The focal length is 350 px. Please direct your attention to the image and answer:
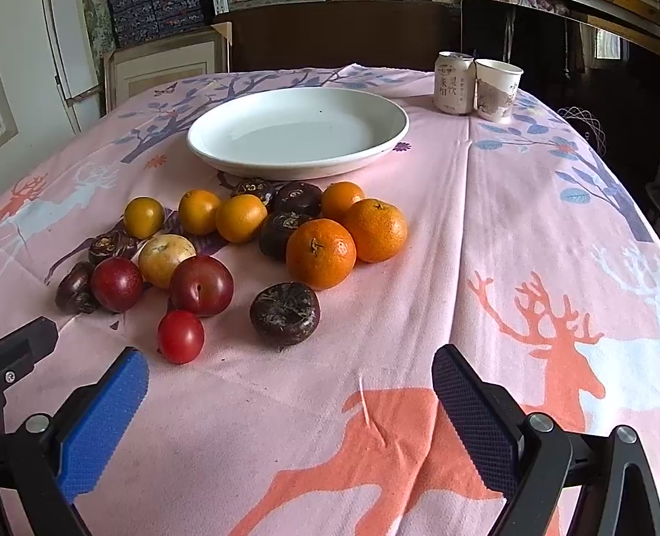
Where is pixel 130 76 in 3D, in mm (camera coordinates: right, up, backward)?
(-851, 833, -1189)

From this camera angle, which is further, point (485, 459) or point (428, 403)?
point (428, 403)

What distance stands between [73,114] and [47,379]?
5.072 feet

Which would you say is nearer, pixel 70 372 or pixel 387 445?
pixel 387 445

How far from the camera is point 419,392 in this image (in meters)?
0.175

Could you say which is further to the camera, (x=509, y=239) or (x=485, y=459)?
(x=509, y=239)

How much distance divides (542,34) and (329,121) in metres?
1.015

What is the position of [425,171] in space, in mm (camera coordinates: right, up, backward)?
(100, 99, -348)

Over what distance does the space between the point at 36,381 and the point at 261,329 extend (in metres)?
0.166

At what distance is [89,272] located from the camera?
21.3 cm

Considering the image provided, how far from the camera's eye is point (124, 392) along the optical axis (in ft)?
0.285

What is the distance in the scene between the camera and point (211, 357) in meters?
0.194

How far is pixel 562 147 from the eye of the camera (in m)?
0.367

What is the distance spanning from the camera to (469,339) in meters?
0.199

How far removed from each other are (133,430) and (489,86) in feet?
1.779

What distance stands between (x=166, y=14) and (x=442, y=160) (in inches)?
59.07

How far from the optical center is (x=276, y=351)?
0.653 ft

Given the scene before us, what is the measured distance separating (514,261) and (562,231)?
0.073 metres

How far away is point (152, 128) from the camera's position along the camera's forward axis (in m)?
0.485

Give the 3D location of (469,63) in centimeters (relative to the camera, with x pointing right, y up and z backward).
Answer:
(21.0, 28.8, -41.8)

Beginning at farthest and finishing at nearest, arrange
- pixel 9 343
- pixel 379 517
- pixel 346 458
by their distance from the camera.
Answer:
pixel 346 458, pixel 379 517, pixel 9 343

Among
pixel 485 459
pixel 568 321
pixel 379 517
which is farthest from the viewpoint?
pixel 568 321

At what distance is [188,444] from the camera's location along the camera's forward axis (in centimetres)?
15.2
